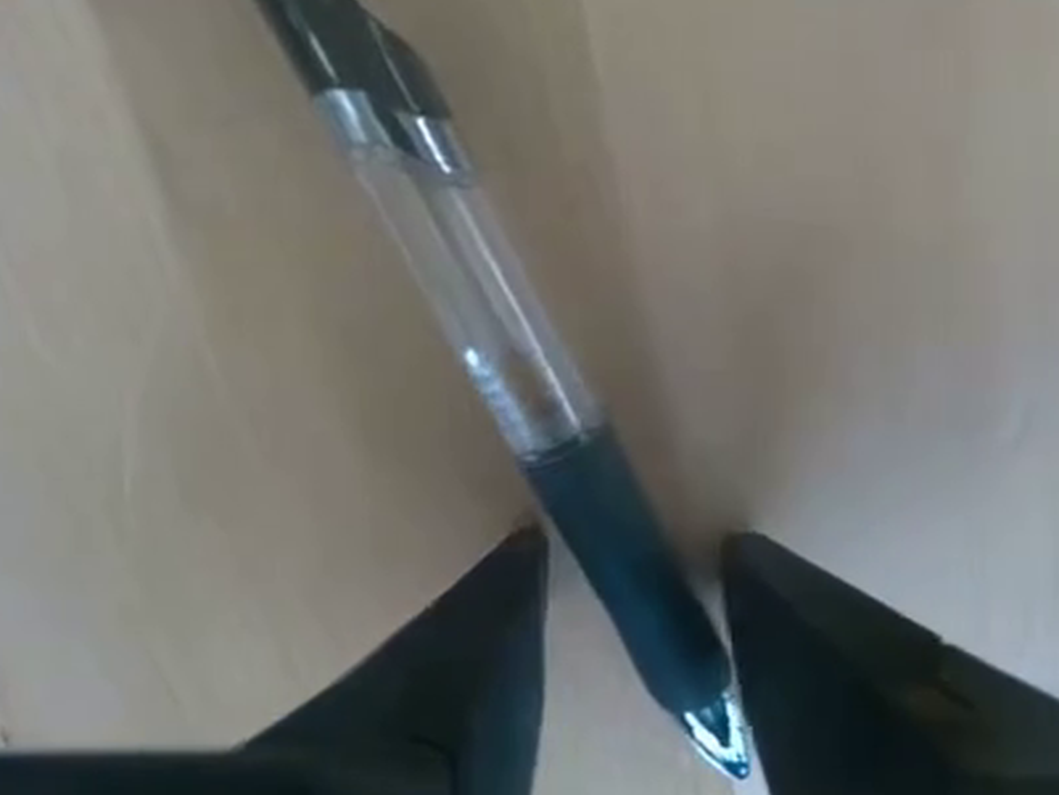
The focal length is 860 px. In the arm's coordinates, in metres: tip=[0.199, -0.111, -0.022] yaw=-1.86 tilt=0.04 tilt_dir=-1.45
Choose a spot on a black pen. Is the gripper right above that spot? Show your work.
Black pen: at (363, 69)
Where the gripper would land: (626, 587)
Offset right in the picture ≈ -0.027 m
Offset up in the picture ≈ 0.059 m
Picture right, in the arm's axes = (cos(yaw), sin(yaw)) = (cos(-1.86), sin(-1.86)) = (-0.285, -0.958)
Picture up, in the arm's axes = (-sin(yaw), cos(yaw)) = (0.958, -0.285)
Move = offset right × picture right + offset up × picture up = -0.027 × (-0.285, -0.958) + 0.059 × (0.958, -0.285) = (0.064, 0.009) m
New position = tip + move = (0.199, -0.111) + (0.064, 0.009) = (0.263, -0.102) m
Length of the move = √(0.064² + 0.009²) = 0.065 m
Lined up (within 0.02 m)? 0.065 ≥ 0.02, so no
